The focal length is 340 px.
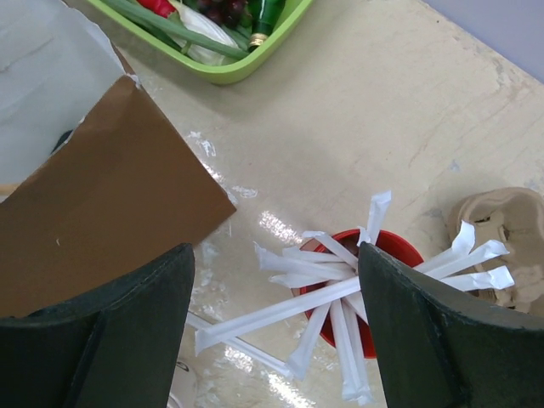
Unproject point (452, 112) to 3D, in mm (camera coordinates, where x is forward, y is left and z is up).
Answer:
(456, -239, 133)

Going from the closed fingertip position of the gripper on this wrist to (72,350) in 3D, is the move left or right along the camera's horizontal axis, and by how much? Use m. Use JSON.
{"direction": "left", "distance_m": 0.037}

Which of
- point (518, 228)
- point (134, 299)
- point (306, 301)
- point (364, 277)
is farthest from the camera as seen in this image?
point (518, 228)

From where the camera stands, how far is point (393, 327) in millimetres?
102

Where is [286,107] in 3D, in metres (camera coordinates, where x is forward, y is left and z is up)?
(0.447, -0.011, 0.136)

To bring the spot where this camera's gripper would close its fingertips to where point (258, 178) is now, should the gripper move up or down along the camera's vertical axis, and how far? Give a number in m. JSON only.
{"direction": "up", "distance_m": 0.057}

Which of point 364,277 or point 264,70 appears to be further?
point 264,70

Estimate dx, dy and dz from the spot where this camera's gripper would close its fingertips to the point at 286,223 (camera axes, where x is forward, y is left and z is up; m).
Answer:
(0.278, -0.011, -0.001)

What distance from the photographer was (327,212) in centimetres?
43.2

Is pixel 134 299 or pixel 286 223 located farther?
pixel 286 223

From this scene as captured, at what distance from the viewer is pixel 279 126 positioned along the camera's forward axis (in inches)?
17.46

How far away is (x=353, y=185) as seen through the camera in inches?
17.23

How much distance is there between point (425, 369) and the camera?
0.080 meters

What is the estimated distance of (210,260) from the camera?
41.8 cm

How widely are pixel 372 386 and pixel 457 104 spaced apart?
0.390m

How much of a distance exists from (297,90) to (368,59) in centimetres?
11.1

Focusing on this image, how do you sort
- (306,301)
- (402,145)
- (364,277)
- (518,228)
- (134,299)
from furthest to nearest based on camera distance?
1. (402,145)
2. (518,228)
3. (306,301)
4. (364,277)
5. (134,299)

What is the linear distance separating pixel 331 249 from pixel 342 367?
0.086 metres

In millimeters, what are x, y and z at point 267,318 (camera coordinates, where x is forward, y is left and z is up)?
(240, 8, -78)

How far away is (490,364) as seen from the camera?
0.057 meters

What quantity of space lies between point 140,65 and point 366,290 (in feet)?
1.458

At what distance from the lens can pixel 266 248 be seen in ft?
1.389

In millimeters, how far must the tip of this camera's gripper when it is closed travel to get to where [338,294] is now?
148

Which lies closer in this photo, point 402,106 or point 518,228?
point 518,228

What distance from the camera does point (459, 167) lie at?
44.7 centimetres

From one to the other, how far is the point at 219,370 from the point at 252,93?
0.355m

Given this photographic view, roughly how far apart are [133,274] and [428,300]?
0.277ft
